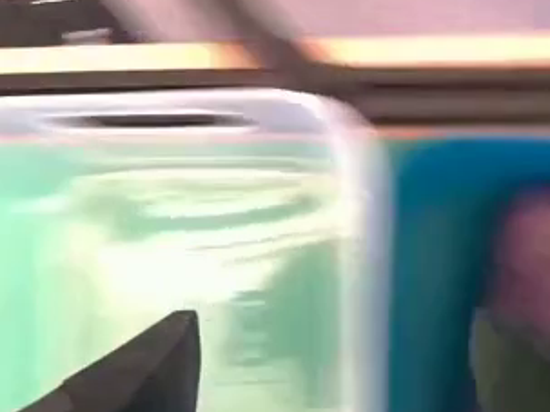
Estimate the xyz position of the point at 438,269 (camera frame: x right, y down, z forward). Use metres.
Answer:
(0.066, 0.026, 0.238)

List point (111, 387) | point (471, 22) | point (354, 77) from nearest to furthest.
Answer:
point (111, 387) < point (354, 77) < point (471, 22)

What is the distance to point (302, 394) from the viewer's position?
240 mm

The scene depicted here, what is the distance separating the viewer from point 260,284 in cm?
24.8

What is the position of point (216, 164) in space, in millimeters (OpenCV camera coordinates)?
(-25, -18, 255)

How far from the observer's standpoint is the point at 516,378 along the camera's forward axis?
8.7 cm

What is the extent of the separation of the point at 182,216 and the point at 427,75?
0.116 m

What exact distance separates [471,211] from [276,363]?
10.1 cm

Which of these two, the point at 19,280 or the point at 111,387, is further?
the point at 19,280

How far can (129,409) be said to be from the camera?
0.069 meters

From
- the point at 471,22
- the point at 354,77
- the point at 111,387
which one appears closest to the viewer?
the point at 111,387

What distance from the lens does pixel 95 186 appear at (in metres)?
0.262

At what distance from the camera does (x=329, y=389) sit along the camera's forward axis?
0.239 m

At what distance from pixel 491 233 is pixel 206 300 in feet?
0.394

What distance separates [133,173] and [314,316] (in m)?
0.100

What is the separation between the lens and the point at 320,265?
245 millimetres

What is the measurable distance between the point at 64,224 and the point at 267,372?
0.112 meters

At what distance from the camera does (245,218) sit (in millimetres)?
251

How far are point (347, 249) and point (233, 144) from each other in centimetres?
6.6

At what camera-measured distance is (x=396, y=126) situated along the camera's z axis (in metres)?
0.240

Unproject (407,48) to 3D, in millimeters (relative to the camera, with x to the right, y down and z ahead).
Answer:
(53, -63, 239)
